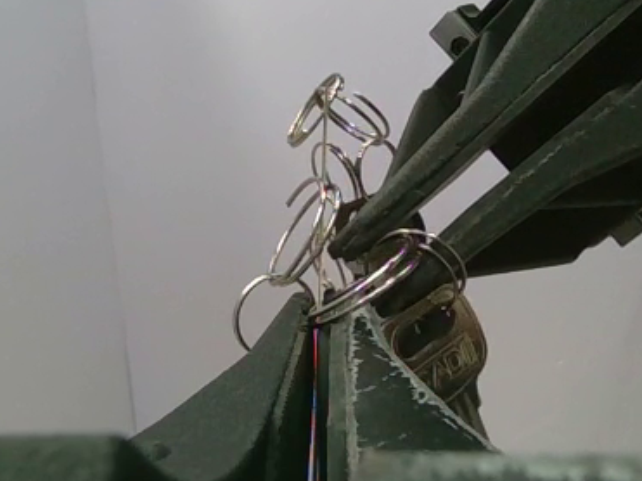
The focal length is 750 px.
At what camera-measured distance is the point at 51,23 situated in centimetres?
92.9

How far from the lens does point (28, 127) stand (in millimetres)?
898

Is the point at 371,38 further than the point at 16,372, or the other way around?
the point at 16,372

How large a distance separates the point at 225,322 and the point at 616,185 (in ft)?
2.742

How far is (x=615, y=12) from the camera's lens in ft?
0.447

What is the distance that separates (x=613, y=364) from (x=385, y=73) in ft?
1.307

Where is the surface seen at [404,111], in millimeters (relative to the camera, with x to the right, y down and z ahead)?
(94, -145, 820)

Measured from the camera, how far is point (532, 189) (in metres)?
0.144

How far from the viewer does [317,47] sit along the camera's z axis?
853 millimetres

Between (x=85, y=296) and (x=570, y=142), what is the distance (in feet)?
3.006

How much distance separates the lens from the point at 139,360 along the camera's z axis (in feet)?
3.424

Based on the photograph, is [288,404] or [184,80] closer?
[288,404]

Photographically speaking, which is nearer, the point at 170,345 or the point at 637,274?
the point at 637,274

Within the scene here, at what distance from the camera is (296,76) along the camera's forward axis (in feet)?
2.858

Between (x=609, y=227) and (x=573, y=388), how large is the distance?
2.193ft

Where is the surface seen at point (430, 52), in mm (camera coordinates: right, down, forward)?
(120, -206, 798)

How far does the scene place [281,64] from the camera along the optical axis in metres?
0.876

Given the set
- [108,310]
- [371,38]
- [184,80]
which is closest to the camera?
[371,38]

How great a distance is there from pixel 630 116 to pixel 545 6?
2.7 cm

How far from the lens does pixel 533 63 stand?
5.45 inches

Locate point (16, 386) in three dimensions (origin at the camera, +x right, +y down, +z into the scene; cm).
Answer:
(-34.3, 16.3, 87.9)

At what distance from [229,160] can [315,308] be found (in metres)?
0.810

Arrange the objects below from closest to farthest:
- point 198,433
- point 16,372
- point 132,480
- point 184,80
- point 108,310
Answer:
point 132,480 < point 198,433 < point 16,372 < point 184,80 < point 108,310
